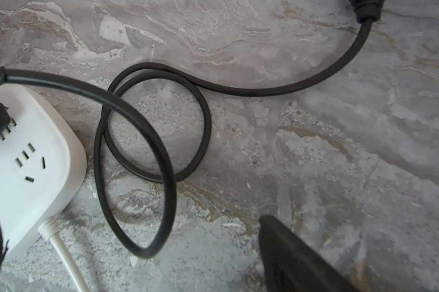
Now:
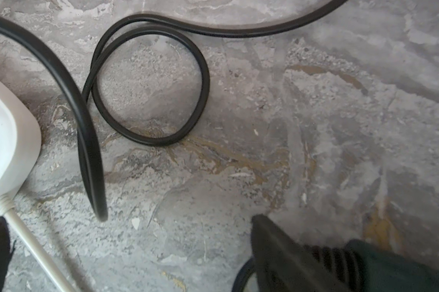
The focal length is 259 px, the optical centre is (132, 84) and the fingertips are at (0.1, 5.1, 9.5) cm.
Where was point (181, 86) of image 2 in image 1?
[182, 134]
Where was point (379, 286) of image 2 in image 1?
out of view
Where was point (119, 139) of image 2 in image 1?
[122, 179]
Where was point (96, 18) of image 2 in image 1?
[109, 62]
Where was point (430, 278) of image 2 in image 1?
out of view
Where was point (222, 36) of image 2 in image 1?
[222, 92]
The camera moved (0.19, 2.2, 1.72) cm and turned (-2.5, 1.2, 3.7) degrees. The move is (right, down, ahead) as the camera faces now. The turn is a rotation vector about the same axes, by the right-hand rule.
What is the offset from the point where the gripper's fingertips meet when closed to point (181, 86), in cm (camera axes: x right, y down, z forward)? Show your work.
Match in image 1: (182, 134)
Lens distortion: small, but non-square pixels can throw off triangulation
Depth ≈ 16.9 cm
Right of the camera = (x - centre x) × depth / focal length = (181 - 132) × 16.9 / 259 = 3.2 cm
Down from the camera = (y - centre y) × depth / focal length = (86 - 84) × 16.9 / 259 = 0.1 cm
Offset = (right, down, depth) - fingertips = (3.2, 0.1, 16.9) - (0.1, 5.1, 9.5) = (3.1, -5.0, 7.4) cm
Between the fingers? no
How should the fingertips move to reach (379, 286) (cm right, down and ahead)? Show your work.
Match in image 1: out of view, so can't triangulate
Depth ≈ 10.0 cm
Right of the camera ≈ 9.6 cm
Down from the camera ≈ 7.3 cm
Offset = (right, down, depth) - fingertips = (9.6, 7.3, 10.0) - (0.1, 5.1, 9.5) = (9.5, 2.2, 0.5) cm
Between the fingers? no
